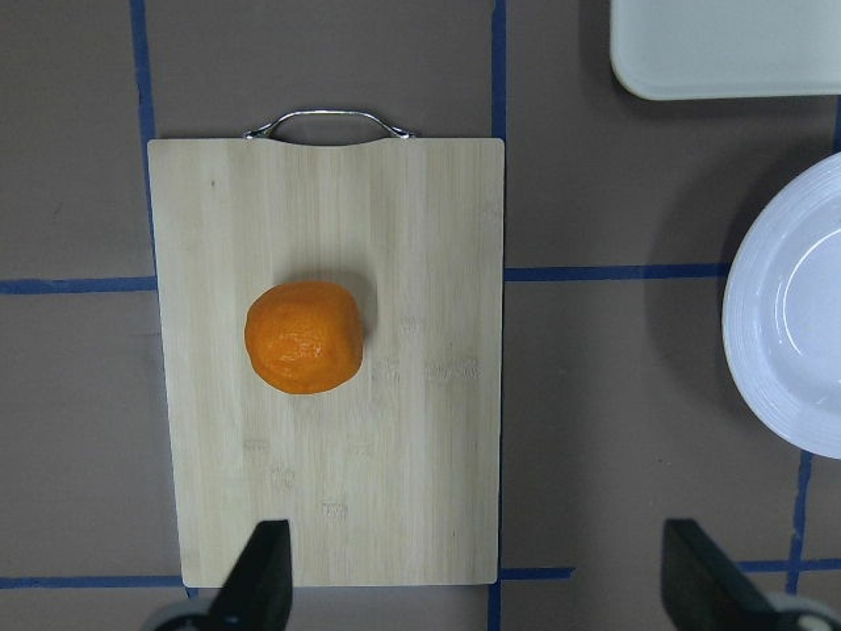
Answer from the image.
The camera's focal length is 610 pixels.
how far is it the round white plate located at (781,321) to the bamboo cutting board located at (377,467)
Answer: 12.2 inches
Does the bamboo cutting board measure less than 7 inches from side to side?
Answer: No
Could you tell me whether the orange would fit into a gap 2 inches wide?
Answer: No
Which has the lower depth value, the orange or the bamboo cutting board?
Answer: The orange
